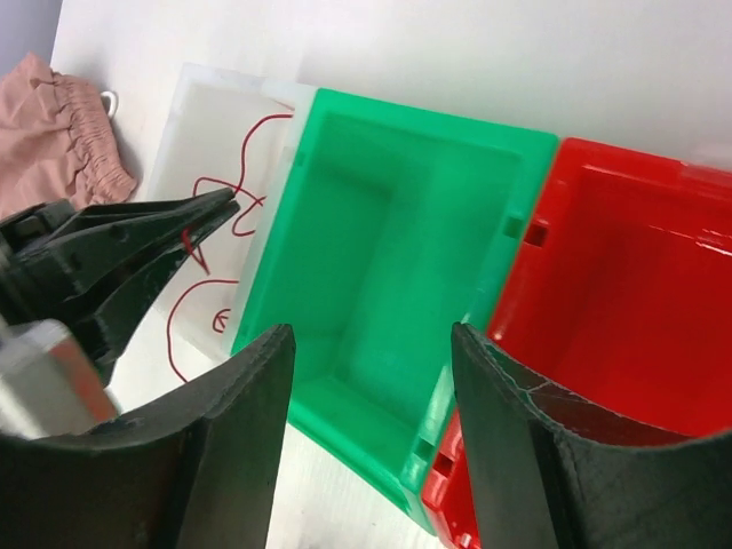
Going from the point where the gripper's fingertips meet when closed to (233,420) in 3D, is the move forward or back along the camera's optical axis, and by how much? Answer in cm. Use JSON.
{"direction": "back", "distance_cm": 6.1}

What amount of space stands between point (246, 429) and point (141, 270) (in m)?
0.152

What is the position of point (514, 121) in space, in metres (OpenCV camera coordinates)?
(0.078, -0.080, 0.259)

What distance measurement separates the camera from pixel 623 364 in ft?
0.715

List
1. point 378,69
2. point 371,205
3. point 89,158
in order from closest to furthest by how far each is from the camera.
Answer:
point 371,205, point 378,69, point 89,158

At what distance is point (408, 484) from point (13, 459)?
0.565 feet

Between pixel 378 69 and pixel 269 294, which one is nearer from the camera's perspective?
pixel 269 294

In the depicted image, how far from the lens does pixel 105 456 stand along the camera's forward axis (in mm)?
48

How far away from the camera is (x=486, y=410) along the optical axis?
0.104 m

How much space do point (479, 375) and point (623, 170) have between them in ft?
0.301

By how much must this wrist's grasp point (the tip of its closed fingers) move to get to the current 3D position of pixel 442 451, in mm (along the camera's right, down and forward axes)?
(27, 48, 32)

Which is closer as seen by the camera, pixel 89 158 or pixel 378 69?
pixel 378 69

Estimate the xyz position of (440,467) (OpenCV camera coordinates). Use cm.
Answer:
(2.8, 7.2, 18.4)

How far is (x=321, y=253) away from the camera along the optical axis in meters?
0.270

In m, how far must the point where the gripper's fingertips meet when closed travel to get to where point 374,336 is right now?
0.148

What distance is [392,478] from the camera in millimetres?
231

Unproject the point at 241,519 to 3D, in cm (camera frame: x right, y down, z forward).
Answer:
(-2.3, 4.7, 9.3)

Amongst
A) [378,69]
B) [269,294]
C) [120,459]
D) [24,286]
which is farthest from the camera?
[378,69]

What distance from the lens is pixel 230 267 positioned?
0.374 m

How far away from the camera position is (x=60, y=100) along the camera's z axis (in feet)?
1.604

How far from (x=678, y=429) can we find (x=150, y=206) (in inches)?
10.55

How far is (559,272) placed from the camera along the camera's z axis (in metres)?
0.199

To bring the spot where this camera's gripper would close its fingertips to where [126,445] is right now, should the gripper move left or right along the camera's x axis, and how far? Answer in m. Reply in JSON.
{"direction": "left", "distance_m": 0.029}

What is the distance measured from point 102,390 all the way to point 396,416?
0.552 ft

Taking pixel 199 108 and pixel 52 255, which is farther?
pixel 199 108

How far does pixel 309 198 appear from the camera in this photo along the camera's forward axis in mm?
248

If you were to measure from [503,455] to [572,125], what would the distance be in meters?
0.200
